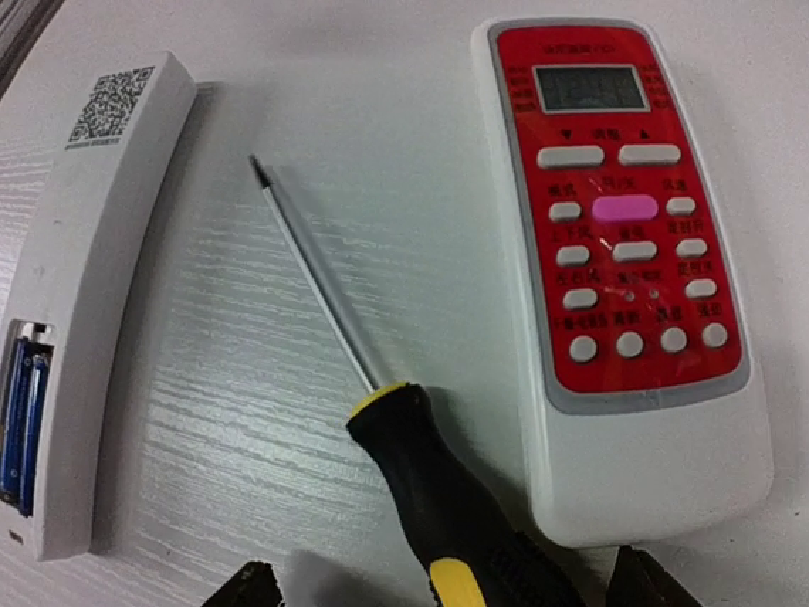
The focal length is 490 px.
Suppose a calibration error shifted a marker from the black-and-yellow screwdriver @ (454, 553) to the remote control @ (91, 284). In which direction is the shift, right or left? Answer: Left
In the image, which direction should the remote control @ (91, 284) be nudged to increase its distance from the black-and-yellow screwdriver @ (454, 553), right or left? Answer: Left
